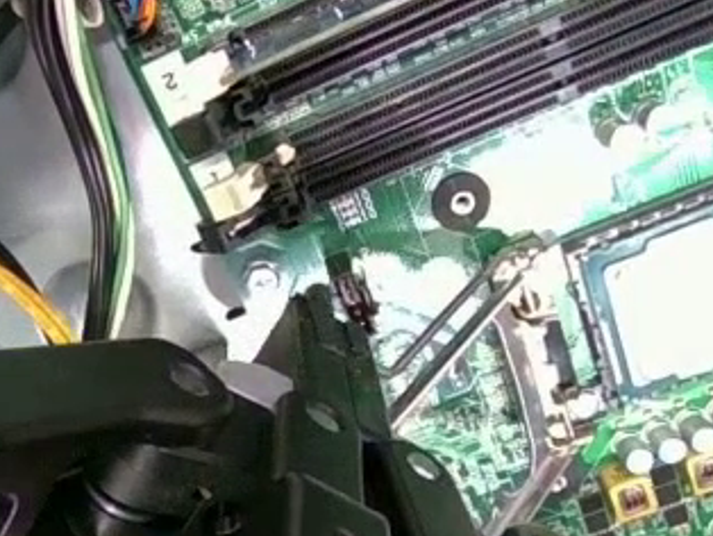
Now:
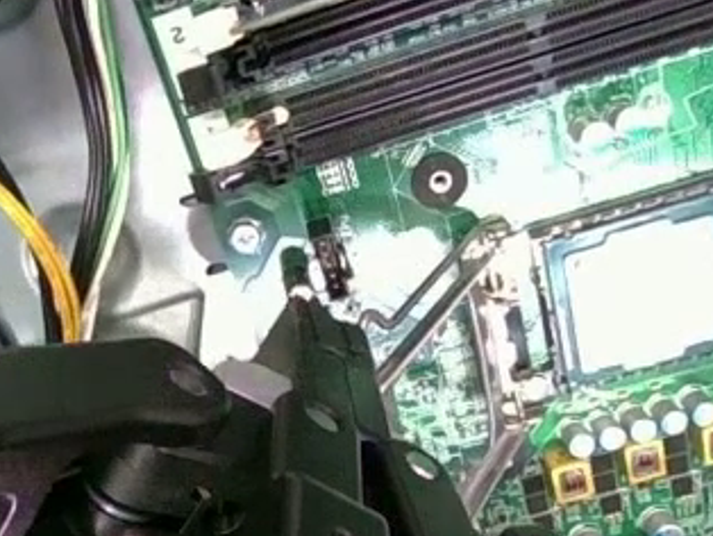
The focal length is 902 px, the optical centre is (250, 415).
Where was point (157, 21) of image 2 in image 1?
[147, 69]
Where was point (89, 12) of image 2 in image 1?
[75, 69]
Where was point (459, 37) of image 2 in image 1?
[468, 51]
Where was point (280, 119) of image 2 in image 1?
[286, 158]
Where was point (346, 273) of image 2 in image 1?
[371, 309]
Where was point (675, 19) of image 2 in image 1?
[702, 6]
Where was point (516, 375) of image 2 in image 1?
[561, 395]
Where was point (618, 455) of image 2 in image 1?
[680, 467]
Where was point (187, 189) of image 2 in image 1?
[196, 238]
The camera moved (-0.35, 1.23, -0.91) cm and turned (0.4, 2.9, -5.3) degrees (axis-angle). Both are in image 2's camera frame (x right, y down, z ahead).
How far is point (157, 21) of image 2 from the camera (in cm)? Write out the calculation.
In image 1: (147, 69)
Lens distortion: small
Corrected for the turn = (147, 69) rotated by (-0.4, -2.9, 5.3) degrees = (133, 64)
Disparity in y = 64 − 21 = 43 px
Pixels from centre = 64 − 415 = -351 px
Depth = (focal length × move down − pixels from centre × move ahead) ÷ disparity = (902 × 1.23 − (-351) × (-0.91)) ÷ 43 = (1109.46 − 319.41) ÷ 43 = 790.05 ÷ 43 = 18.4 cm
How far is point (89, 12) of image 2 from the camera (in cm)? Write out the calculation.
In image 1: (75, 69)
Lens distortion: small
Corrected for the turn = (75, 69) rotated by (-0.4, -2.9, 5.3) degrees = (61, 56)
Disparity in y = 56 − 12 = 44 px
Pixels from centre = 56 − 415 = -359 px
Depth = (focal length × move down − pixels from centre × move ahead) ÷ disparity = (902 × 1.23 − (-359) × (-0.91)) ÷ 44 = (1109.46 − 326.69) ÷ 44 = 782.77 ÷ 44 = 17.8 cm
